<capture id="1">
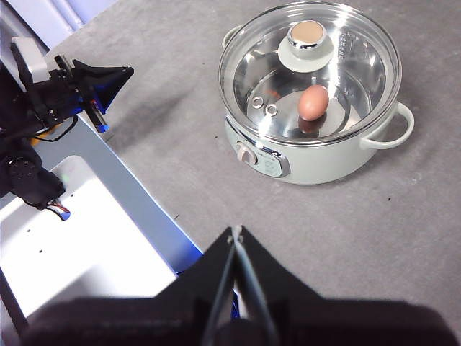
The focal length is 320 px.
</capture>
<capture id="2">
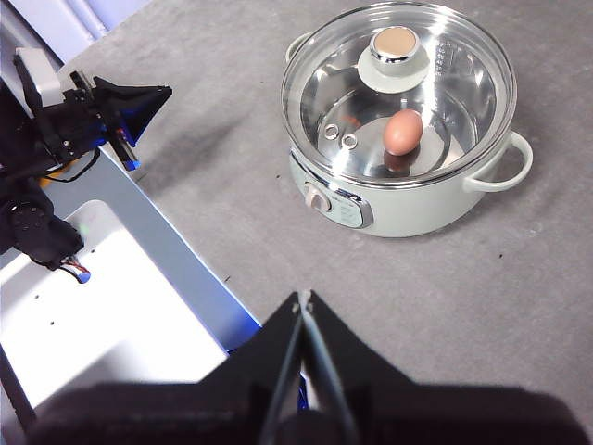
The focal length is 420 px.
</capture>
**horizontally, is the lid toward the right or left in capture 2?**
right

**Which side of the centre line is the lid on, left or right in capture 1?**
right

